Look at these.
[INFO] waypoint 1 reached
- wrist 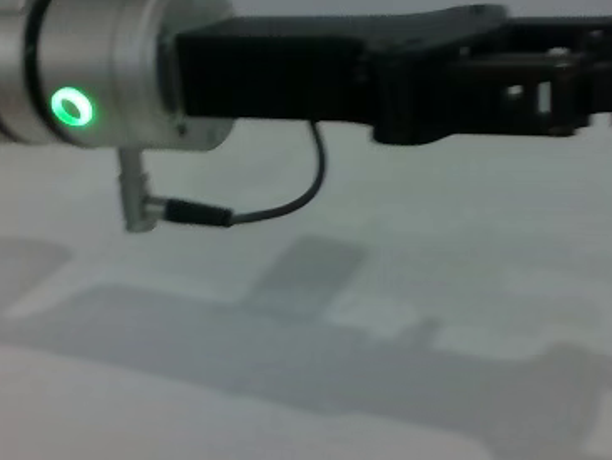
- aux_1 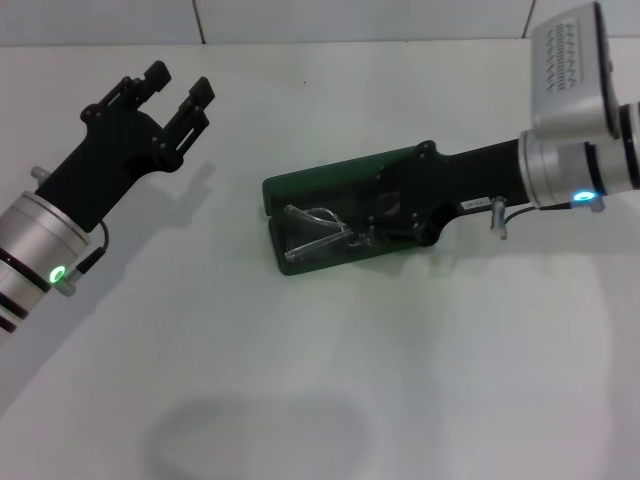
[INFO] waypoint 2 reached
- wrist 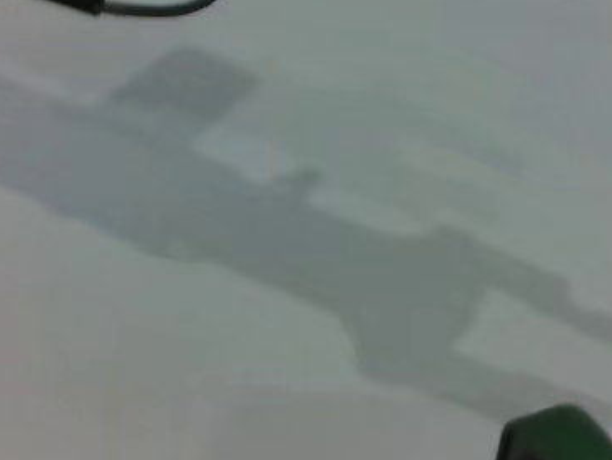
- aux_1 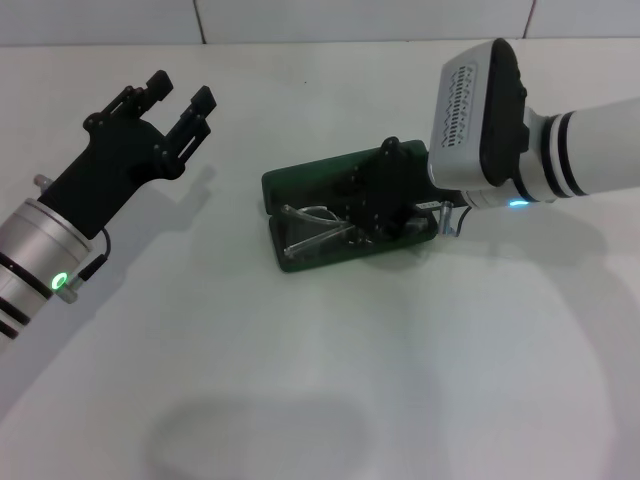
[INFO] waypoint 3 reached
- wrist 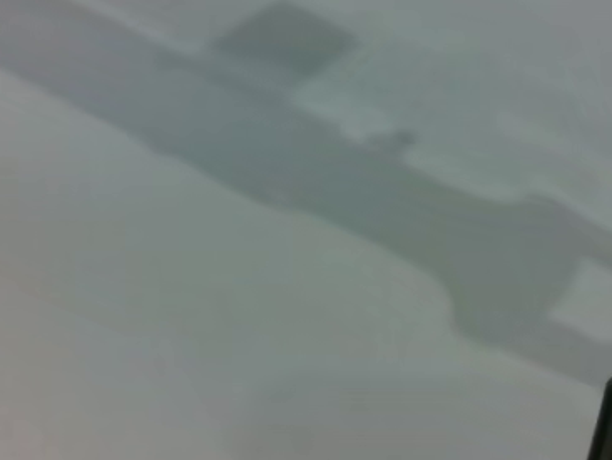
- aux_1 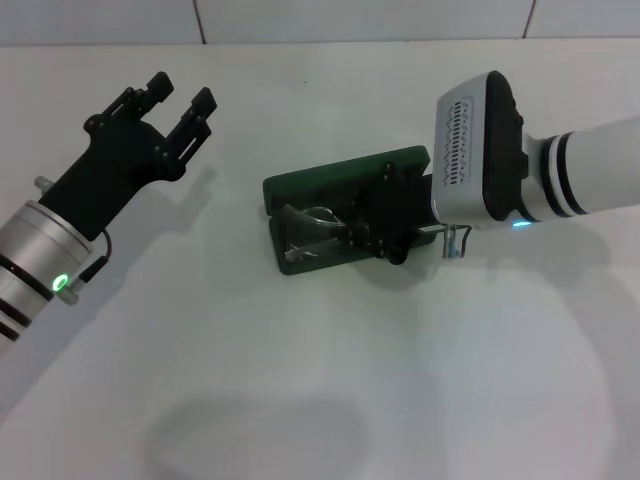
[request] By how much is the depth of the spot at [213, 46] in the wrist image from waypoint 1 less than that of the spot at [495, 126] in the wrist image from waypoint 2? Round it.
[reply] 17 centimetres
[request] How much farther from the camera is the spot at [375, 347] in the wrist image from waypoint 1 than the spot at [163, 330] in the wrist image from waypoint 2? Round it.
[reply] 13 centimetres
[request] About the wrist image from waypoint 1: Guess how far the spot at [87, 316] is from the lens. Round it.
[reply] approximately 47 centimetres
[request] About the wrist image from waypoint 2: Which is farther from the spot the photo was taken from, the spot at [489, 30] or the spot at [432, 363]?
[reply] the spot at [489, 30]
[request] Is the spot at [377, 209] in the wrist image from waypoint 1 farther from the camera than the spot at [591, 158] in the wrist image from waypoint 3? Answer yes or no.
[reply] yes
